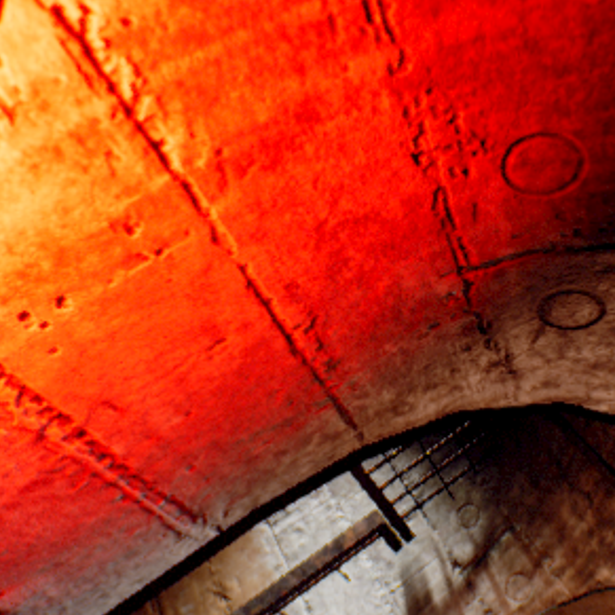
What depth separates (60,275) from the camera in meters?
0.94

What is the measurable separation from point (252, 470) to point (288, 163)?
65 centimetres

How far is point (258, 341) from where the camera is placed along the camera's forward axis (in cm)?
113

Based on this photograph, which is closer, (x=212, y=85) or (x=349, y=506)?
(x=212, y=85)

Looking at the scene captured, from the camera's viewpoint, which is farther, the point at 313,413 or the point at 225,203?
the point at 313,413

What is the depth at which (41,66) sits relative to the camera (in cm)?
78

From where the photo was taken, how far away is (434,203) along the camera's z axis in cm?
100

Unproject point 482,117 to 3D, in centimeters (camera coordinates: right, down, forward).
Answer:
(24, -26, 89)

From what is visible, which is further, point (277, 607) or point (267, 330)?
point (277, 607)

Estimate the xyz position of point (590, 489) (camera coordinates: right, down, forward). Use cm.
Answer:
(115, 74, 261)

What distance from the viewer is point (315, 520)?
342cm

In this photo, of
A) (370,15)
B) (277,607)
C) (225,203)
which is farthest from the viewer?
(277,607)

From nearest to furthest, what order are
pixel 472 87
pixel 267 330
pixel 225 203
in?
1. pixel 472 87
2. pixel 225 203
3. pixel 267 330

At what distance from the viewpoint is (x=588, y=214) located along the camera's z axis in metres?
0.98

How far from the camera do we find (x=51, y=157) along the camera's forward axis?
0.84m

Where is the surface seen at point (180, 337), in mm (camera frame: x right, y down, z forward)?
(-183, 43, 1070)

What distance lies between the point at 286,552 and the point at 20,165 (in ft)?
9.50

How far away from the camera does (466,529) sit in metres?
3.02

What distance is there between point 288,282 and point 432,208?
0.25 m

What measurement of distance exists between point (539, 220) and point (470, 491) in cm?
233

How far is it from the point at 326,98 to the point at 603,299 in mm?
612

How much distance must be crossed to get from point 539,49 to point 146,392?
0.77 metres

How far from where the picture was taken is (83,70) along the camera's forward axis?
80 cm
